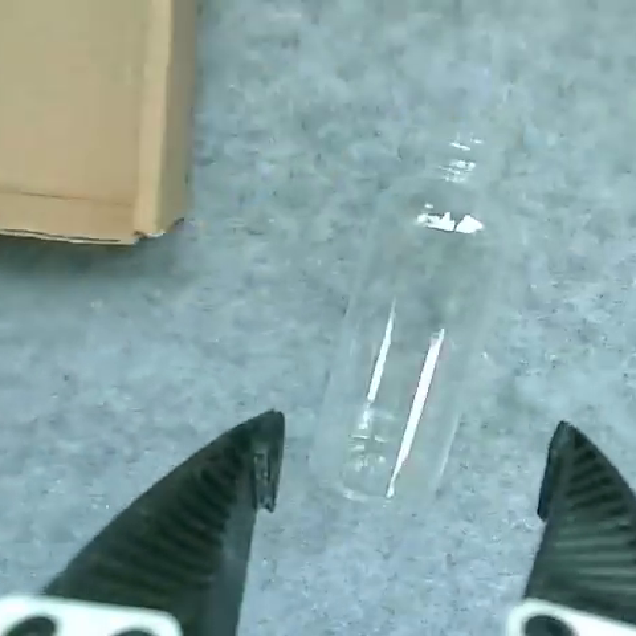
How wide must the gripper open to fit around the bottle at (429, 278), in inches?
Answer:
approx. 1.8 in
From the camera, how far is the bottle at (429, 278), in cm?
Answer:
approx. 19.5 cm
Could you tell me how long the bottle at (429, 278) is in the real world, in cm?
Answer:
approx. 13.0 cm
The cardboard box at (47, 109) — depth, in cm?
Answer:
approx. 17.7 cm
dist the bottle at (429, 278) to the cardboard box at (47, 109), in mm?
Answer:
approx. 127 mm
